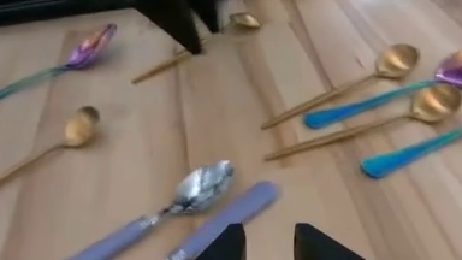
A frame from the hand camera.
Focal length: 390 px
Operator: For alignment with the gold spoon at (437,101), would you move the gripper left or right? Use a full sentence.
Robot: Compared with the jaws, the gold spoon at (437,101) is off to the right.
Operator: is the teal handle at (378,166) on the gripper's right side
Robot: Yes.
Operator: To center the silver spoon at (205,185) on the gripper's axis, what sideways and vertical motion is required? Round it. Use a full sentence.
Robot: It's 3 centimeters to the left and 5 centimeters down in the gripper's frame.
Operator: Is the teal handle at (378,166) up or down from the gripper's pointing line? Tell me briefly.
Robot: Go down.
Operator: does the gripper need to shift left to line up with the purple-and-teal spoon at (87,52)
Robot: Yes.
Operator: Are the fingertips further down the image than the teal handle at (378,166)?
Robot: Yes.
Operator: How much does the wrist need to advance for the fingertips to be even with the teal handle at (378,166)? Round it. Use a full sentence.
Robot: The gripper's remaining advance to be level with the teal handle at (378,166) is 19 centimeters.
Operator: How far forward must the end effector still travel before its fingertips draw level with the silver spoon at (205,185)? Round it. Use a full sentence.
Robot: Along the tool axis, the silver spoon at (205,185) sits beyond the tool tip by 16 centimeters.
